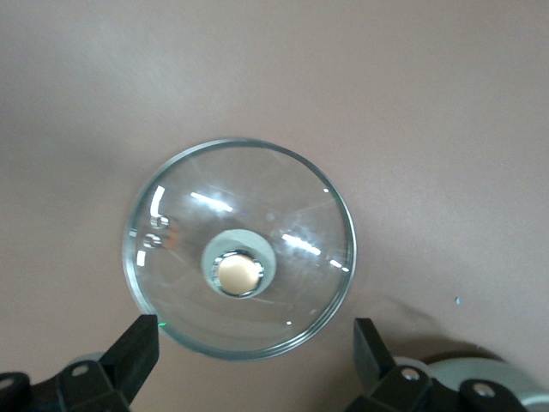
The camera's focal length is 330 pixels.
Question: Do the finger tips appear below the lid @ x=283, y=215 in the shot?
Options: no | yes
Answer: yes

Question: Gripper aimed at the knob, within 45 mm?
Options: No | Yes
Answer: Yes

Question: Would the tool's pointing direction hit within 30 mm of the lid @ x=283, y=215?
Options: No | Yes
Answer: No

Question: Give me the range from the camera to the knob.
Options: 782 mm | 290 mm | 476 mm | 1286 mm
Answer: 290 mm

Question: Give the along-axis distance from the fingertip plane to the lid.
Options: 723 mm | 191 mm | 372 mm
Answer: 191 mm

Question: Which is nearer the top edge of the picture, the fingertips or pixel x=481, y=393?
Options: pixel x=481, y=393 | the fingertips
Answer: the fingertips

